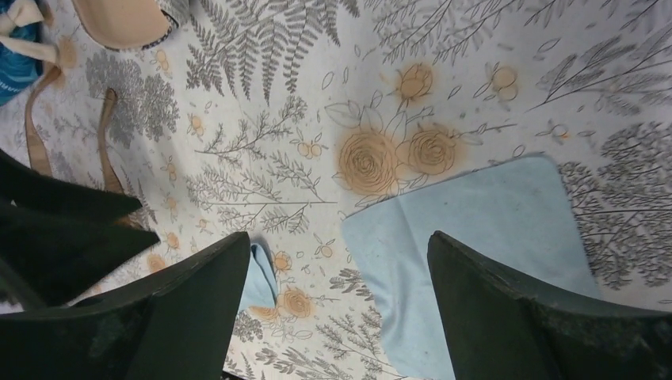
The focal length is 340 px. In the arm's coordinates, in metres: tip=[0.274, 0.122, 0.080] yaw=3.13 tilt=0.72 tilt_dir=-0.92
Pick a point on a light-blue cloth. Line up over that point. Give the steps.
Light-blue cloth: at (498, 207)
Spot straight below the gripper: (397, 188)
Error right in the image ≈ 0.057 m
Error up in the image ≈ -0.002 m
Image right, in the arm's axes = (cos(yaw), sin(yaw)) = (cos(3.13), sin(3.13)) = (-1.000, 0.012)
Image up, in the arm's axes = (-sin(yaw), cos(yaw)) = (-0.012, -1.000)
Move = error right × image right + error up × image up = 0.057 × (-1.000, 0.012) + (-0.002) × (-0.012, -1.000) = (-0.057, 0.003) m
Target = tip + move = (0.274, 0.122) + (-0.057, 0.003) = (0.217, 0.125) m
Length of the move = √((-0.057)² + 0.003²) = 0.057 m
Lined up to begin with (within 0.02 m)? 0.057 ≥ 0.02, so no
